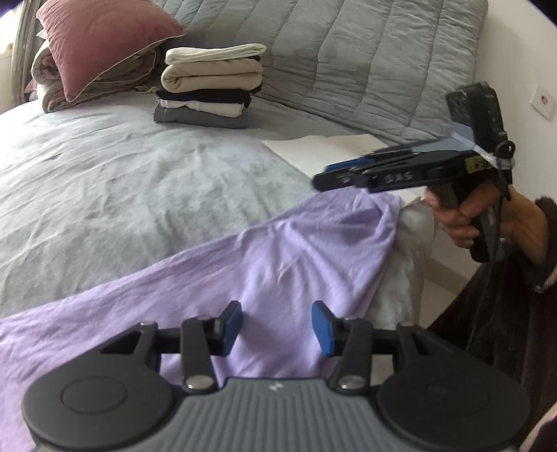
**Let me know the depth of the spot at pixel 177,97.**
Approx. 0.418 m

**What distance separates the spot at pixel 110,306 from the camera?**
Approx. 0.146 m

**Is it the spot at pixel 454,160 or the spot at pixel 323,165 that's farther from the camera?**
The spot at pixel 323,165

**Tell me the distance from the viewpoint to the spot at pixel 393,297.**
Approx. 0.208 m

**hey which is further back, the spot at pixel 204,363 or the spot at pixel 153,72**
The spot at pixel 153,72

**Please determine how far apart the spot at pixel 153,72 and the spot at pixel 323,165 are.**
Approx. 0.904 m

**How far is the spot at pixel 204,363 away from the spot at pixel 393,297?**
Approx. 0.188 m

